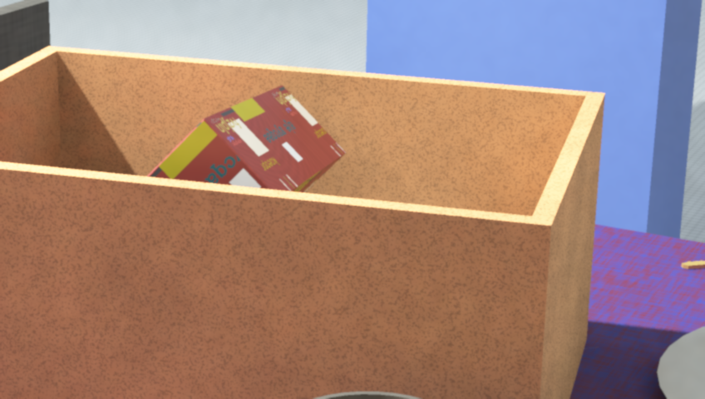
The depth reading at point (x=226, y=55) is 441.7 centimeters.
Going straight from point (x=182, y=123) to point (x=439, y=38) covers 160.9 centimeters.
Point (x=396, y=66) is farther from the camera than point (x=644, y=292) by 155.2 centimeters.
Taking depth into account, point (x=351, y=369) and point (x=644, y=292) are 38.8 centimeters apart.
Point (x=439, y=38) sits 265.8 centimeters from the camera.
